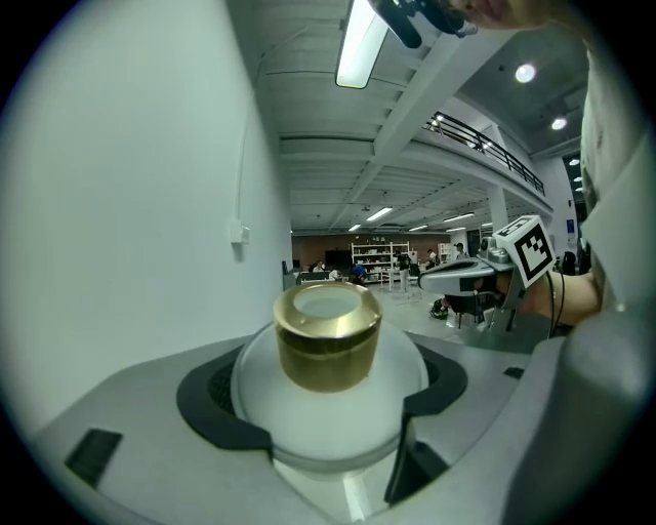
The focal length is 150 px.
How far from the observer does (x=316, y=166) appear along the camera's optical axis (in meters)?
2.118

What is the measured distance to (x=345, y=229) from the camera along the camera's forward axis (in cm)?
524.5

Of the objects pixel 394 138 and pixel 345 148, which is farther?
pixel 345 148

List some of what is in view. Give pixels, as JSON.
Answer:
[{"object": "bottle", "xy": [328, 355]}]

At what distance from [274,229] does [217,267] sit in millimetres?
899

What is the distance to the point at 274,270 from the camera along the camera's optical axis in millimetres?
1231

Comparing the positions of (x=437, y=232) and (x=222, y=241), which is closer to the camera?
(x=222, y=241)

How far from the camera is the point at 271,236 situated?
1.163 m

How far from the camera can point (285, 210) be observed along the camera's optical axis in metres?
1.961

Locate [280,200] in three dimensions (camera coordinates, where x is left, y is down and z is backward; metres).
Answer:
(0.508, -0.661, -1.565)

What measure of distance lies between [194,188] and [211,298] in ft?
1.027

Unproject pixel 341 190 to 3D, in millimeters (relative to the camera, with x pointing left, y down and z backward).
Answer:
(-292, -1470, -2999)

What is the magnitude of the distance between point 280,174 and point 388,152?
48.44 inches

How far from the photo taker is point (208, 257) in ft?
1.272

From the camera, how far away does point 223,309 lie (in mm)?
451

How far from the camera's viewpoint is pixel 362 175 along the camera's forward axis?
91.62 inches

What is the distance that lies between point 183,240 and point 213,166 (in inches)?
10.59

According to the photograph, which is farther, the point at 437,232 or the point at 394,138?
the point at 437,232
